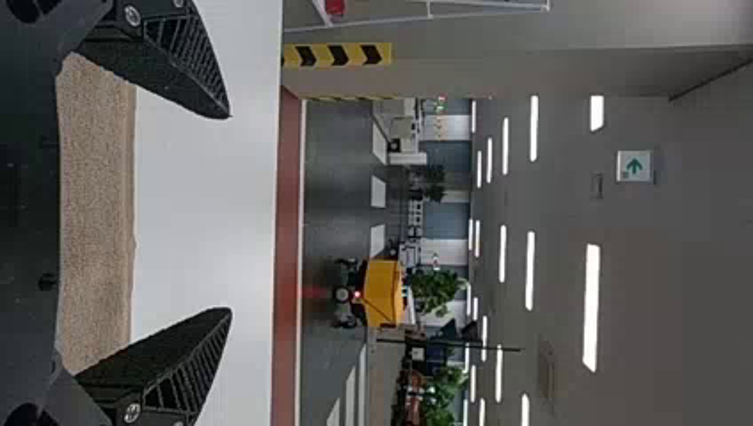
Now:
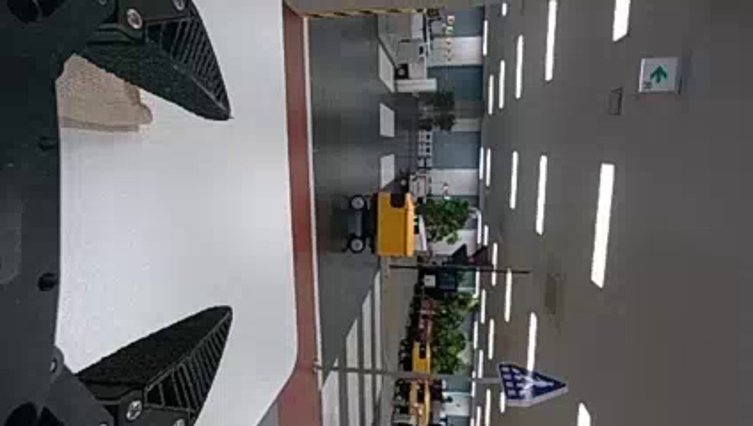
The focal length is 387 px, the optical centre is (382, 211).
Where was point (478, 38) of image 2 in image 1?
[467, 116]
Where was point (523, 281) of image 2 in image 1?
[514, 359]
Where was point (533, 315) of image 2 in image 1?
[525, 396]
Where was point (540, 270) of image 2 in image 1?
[531, 349]
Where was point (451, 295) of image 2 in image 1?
[440, 370]
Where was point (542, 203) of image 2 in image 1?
[531, 278]
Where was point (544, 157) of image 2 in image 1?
[532, 233]
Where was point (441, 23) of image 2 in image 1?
[432, 103]
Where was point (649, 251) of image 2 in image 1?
[638, 336]
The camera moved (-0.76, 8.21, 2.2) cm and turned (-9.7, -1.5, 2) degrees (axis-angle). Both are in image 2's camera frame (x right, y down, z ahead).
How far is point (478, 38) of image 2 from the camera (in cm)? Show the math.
In image 1: (467, 116)
Lens distortion: small
With the camera's turn undone = (467, 116) rotated by (9.7, 1.5, -2) degrees = (478, 39)
Disparity in y = 39 - 38 = 1 px, too small to triangulate
Depth ~ 1332.4 cm
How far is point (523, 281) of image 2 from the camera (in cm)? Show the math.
In image 1: (514, 359)
Lens distortion: small
With the camera's turn undone = (514, 359) rotated by (9.7, 1.5, -2) degrees = (523, 284)
Disparity in y = 284 - 281 = 3 px, too small to triangulate
Depth ~ 766.3 cm
